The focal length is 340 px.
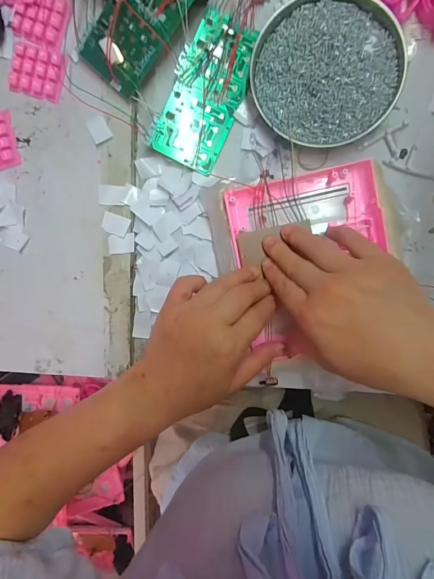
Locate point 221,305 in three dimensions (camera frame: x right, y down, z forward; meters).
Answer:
(0.003, 0.013, 0.266)

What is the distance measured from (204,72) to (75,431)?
355mm

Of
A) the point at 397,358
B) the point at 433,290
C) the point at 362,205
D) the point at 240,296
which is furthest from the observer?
the point at 433,290

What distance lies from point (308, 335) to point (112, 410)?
0.167m

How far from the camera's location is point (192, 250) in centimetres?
36.2

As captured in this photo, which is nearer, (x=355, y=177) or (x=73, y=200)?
(x=355, y=177)

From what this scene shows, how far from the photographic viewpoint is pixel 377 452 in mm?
353

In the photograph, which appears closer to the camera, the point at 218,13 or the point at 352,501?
the point at 352,501

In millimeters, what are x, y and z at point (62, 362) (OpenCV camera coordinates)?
(-175, 83, 374)

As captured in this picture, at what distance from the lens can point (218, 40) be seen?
33.9 cm

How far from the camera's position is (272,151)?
354mm

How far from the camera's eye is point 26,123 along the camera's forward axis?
368mm

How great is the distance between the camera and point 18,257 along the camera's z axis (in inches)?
14.73

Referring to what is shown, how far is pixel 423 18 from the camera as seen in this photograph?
1.084 ft

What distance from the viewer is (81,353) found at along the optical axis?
0.370 m

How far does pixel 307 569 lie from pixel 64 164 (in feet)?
1.355

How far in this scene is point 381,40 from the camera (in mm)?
323

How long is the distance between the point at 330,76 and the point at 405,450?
1.358 feet

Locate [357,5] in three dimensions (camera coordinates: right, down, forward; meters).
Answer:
(0.128, -0.259, 0.325)

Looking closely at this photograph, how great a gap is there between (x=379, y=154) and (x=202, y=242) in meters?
0.194

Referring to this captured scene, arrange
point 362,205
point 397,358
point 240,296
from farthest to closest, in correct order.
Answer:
point 362,205
point 240,296
point 397,358

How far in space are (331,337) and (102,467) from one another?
206mm

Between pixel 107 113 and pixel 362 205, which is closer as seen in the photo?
pixel 362 205
